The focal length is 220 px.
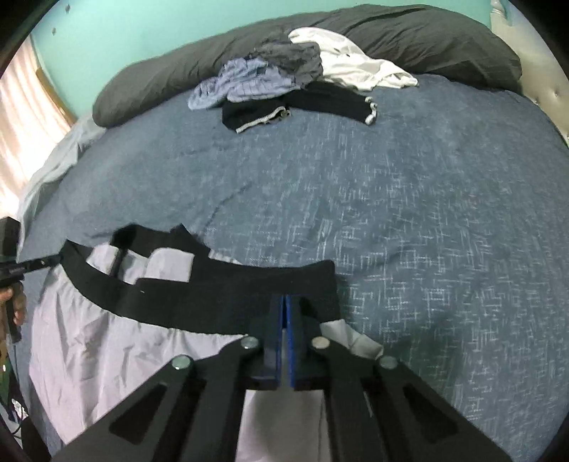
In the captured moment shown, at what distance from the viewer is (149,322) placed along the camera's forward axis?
147 mm

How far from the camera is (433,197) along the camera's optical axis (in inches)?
7.29

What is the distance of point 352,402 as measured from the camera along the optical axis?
0.155 feet

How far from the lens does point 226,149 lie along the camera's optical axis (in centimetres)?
31.0

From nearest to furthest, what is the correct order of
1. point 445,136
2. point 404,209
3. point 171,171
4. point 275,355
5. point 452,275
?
point 275,355
point 452,275
point 404,209
point 445,136
point 171,171

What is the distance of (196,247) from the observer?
0.605ft

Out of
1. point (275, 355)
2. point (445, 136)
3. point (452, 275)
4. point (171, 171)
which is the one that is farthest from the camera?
point (171, 171)

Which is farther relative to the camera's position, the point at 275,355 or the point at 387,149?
the point at 387,149

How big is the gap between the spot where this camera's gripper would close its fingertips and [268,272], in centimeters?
3.1

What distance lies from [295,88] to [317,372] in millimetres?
440

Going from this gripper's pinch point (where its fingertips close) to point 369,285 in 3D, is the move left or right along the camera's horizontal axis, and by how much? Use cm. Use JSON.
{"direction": "right", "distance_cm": 6.6}

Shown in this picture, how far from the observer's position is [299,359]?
7.1 centimetres

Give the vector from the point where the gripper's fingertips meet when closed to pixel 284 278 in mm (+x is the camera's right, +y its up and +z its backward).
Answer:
(0, 14, -14)

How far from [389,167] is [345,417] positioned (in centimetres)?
24.7

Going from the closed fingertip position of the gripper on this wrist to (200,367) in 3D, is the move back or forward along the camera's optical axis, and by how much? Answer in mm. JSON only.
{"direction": "back", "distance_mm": 64}

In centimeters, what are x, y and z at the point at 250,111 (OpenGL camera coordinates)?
(-5.9, 24.2, -34.2)

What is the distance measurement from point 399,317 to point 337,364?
10.3 centimetres

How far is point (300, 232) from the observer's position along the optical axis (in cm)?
19.9

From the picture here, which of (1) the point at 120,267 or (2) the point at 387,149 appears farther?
(2) the point at 387,149

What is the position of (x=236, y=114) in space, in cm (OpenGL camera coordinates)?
(-8.6, 24.3, -35.1)

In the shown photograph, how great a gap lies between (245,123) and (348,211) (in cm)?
25.9

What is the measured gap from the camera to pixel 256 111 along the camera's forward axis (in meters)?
0.34

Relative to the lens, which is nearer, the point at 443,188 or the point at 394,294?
the point at 394,294

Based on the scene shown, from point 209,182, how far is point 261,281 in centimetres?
18.5

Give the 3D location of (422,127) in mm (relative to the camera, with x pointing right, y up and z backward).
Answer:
(215, 180, -250)

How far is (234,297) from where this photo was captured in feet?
0.48

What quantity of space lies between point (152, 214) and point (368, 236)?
0.896 ft
